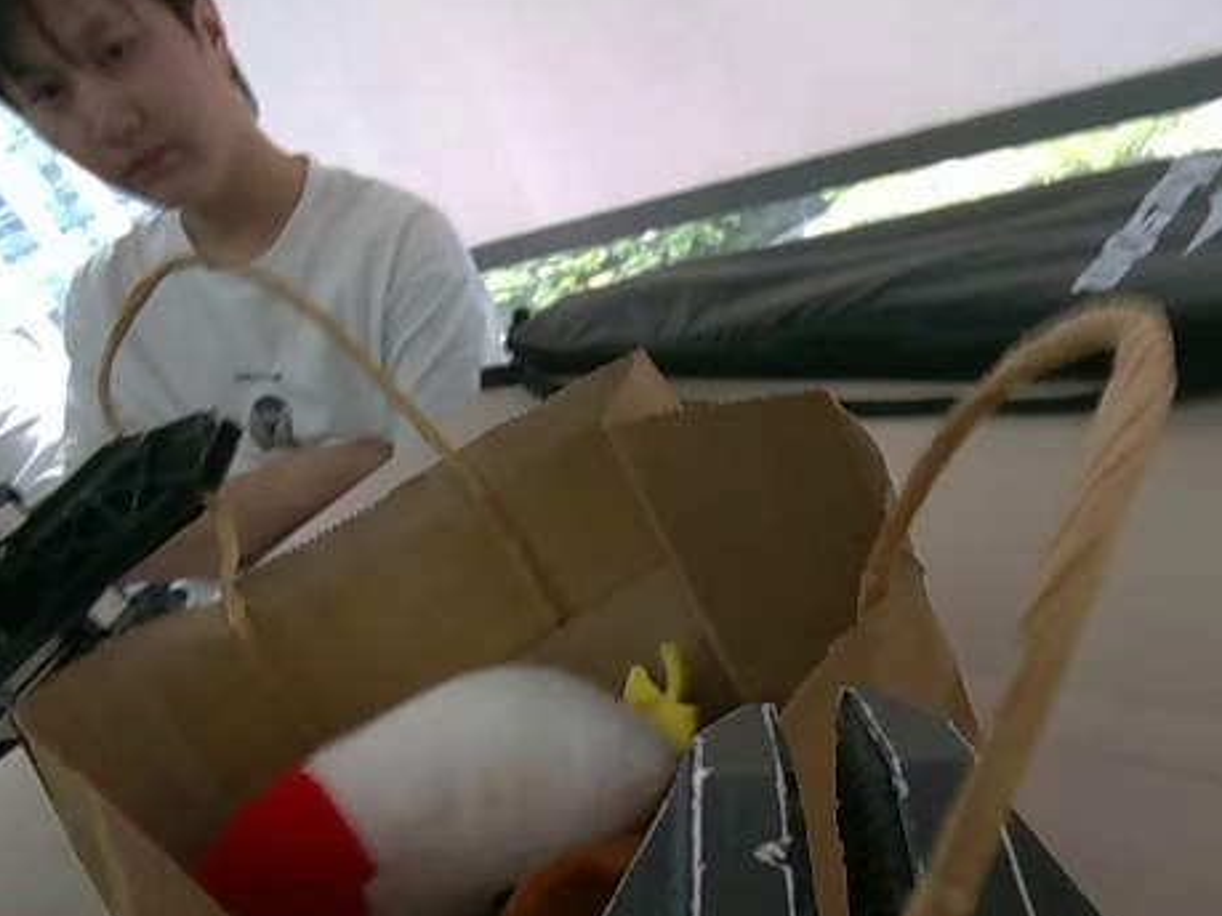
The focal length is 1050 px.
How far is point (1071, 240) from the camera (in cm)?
49.7
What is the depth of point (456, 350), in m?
0.911
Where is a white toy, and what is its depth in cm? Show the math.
Pixel: (443, 794)
Edge pixels: (381, 717), (490, 907)
Apparent span = √((490 - 381)² + (907 - 717)²) = 219 px
Actual span ≈ 6.1 cm
Distance from the camera = focal length · actual span / apparent span = 1050 · 6.1 / 219 = 29.2 cm
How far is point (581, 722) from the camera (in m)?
0.300
